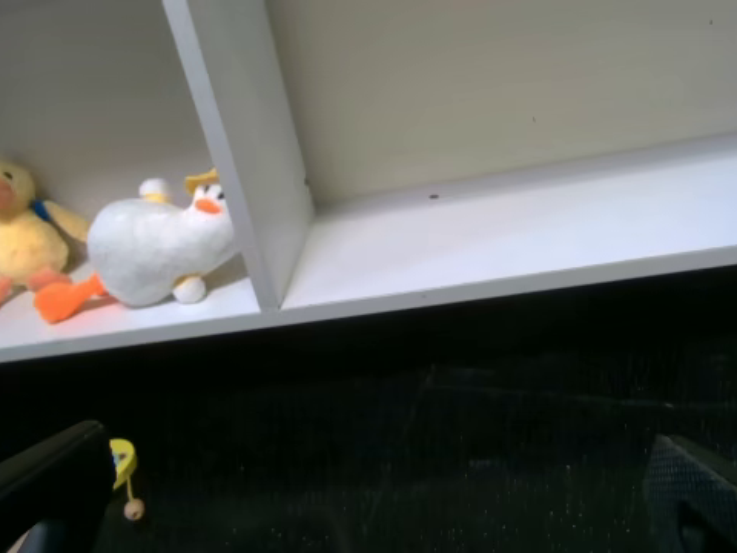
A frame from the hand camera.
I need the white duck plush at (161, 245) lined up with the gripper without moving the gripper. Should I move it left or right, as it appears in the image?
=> Right.
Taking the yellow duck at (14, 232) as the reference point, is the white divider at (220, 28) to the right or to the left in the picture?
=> Right.
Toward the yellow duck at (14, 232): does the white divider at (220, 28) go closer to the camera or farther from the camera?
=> Farther.
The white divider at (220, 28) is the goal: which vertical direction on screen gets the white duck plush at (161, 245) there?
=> Up.
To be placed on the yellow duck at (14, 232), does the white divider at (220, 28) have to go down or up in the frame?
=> Down.
